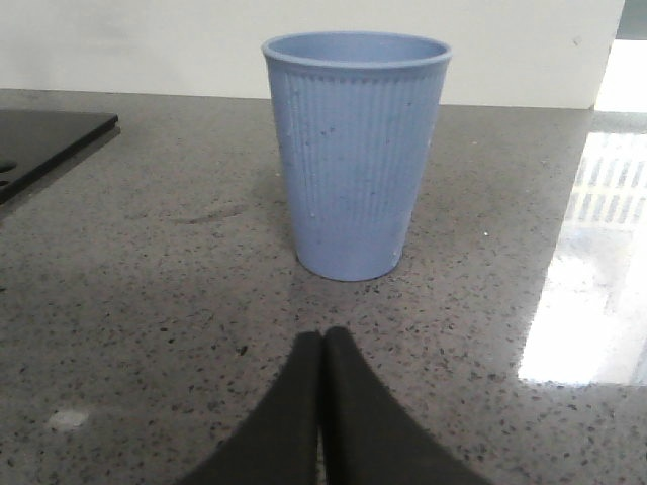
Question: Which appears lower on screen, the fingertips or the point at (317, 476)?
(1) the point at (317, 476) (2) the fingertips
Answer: 1

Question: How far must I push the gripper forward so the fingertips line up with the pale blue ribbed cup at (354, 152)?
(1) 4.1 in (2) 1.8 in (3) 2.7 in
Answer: 1

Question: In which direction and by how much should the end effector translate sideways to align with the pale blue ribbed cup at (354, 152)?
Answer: right by 0.5 in

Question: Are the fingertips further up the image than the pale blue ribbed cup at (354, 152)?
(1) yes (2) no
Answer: 2

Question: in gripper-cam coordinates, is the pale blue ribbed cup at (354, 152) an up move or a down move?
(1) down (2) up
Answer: 2

